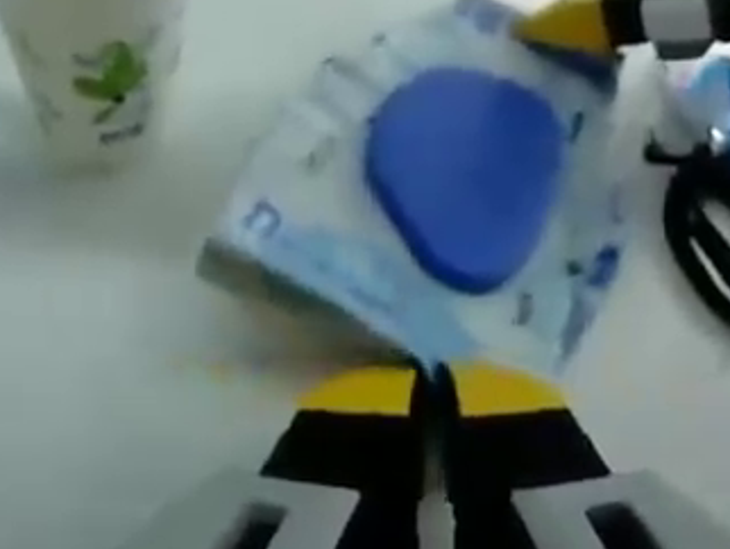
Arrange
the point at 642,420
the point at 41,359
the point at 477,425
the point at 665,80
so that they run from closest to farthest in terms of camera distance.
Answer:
the point at 477,425 → the point at 41,359 → the point at 642,420 → the point at 665,80

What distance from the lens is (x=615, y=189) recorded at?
19.5 centimetres

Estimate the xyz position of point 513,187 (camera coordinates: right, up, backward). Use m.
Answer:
(0.052, 0.030, -0.161)

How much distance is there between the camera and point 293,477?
3.07 inches

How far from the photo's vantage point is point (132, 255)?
0.135 m

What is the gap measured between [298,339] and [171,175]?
0.224ft

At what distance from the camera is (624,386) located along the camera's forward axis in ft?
0.496

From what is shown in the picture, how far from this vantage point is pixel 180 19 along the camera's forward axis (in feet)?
0.390

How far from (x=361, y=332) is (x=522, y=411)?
0.049 metres

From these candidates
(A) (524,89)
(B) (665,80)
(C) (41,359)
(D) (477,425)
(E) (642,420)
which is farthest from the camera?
(B) (665,80)

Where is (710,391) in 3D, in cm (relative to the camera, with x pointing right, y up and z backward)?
(13.5, -5.7, -15.7)

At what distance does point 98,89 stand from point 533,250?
14.8 cm

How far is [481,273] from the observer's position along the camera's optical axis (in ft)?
0.477

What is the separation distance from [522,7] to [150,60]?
9.58 inches

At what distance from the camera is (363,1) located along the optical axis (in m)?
0.221

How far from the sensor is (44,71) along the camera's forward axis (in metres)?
0.100

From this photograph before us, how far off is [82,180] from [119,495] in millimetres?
98

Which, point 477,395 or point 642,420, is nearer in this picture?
point 477,395

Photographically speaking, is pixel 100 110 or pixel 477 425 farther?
pixel 100 110

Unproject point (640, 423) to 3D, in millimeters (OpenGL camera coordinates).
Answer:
(93, -58, -145)

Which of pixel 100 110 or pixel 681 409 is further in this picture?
pixel 681 409

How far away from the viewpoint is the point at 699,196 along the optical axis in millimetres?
191

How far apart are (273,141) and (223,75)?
0.160 ft
